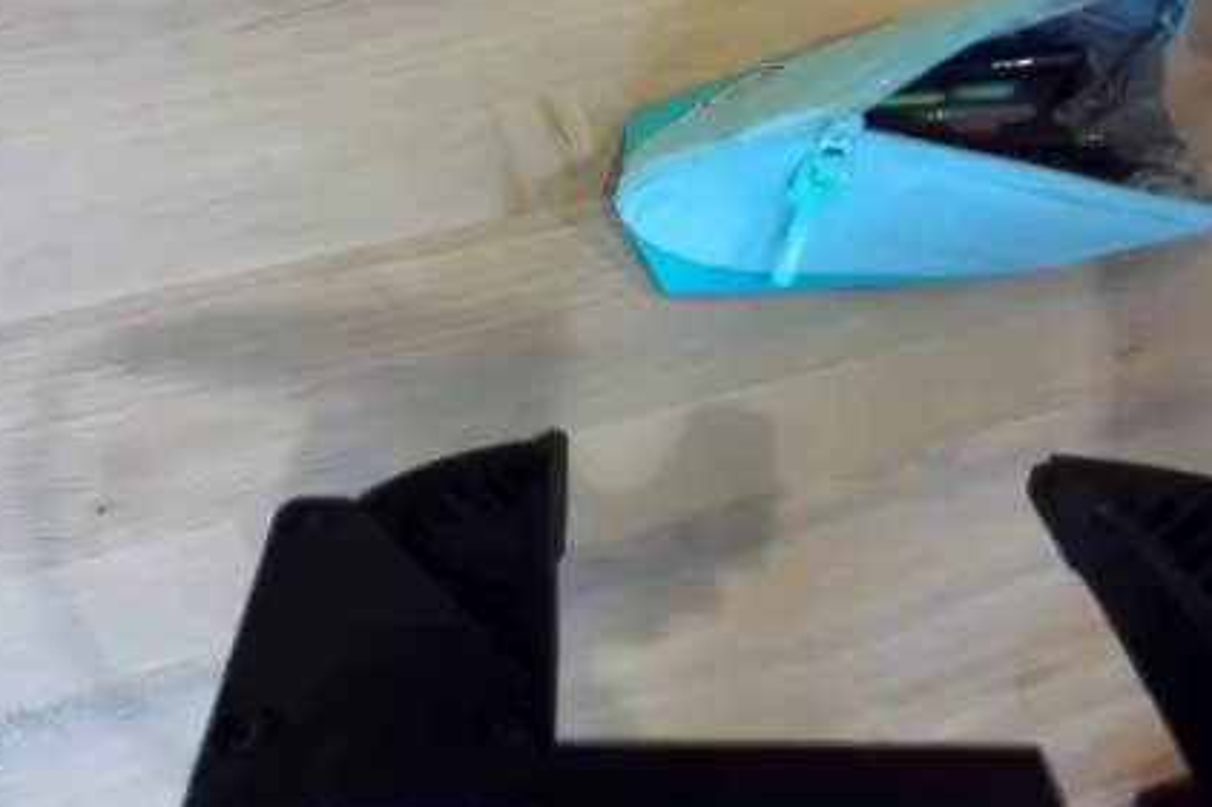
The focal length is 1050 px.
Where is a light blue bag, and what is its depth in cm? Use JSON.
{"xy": [779, 196], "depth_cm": 37.4}
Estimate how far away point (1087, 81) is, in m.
0.444
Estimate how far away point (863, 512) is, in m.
0.454
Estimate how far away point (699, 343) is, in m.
0.440
